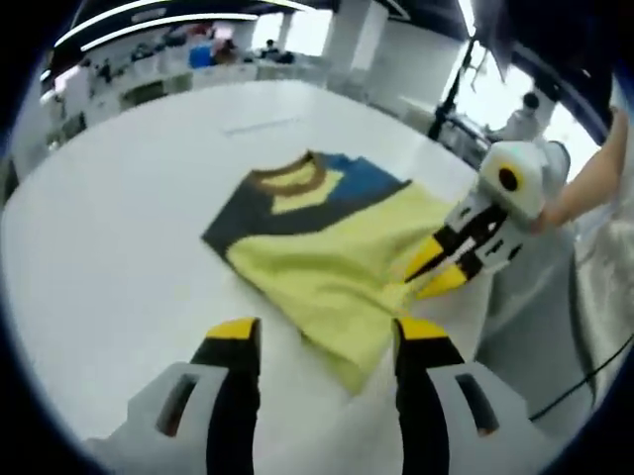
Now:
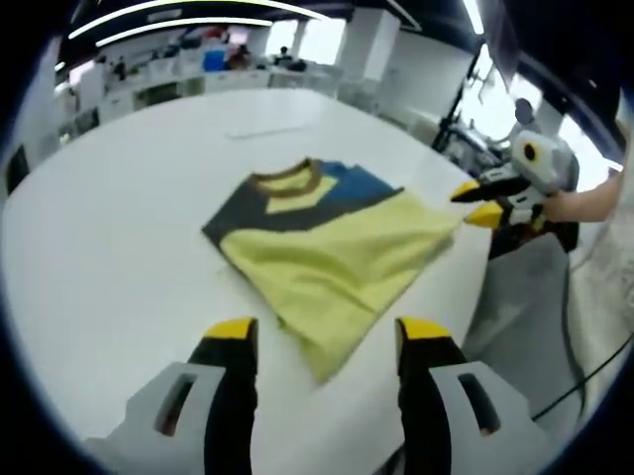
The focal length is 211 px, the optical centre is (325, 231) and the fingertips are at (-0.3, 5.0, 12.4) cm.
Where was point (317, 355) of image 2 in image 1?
[348, 369]
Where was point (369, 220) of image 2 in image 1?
[381, 215]
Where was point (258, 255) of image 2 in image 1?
[268, 262]
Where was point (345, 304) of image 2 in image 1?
[365, 308]
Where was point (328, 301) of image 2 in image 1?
[344, 305]
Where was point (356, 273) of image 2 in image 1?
[372, 273]
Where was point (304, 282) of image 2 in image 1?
[319, 287]
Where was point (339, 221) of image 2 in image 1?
[350, 218]
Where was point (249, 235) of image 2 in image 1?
[256, 241]
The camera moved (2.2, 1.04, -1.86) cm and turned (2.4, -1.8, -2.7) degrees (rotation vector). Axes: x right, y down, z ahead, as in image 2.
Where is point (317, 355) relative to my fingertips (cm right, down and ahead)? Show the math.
In image 1: (348, 369)
Lens distortion: too large to triangulate
Estimated depth ≈ 15.1 cm
Right of the camera ≈ -0.6 cm
Down from the camera ≈ 10.1 cm
From the fingertips = (right, down, depth) - fingertips = (-0.6, 10.1, 15.1) - (-0.3, 5.0, 12.4) = (-0.3, 5.1, 2.7) cm
Would the fingertips close on that exact spot? no
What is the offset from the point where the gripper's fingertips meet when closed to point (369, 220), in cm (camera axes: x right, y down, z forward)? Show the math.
In image 1: (381, 215)
Lens distortion: too large to triangulate
Estimated depth ≈ 30.6 cm
Right of the camera ≈ 6.5 cm
Down from the camera ≈ -1.7 cm
From the fingertips = (right, down, depth) - fingertips = (6.5, -1.7, 30.6) - (-0.3, 5.0, 12.4) = (6.8, -6.7, 18.2) cm
Would the fingertips close on that exact spot? no
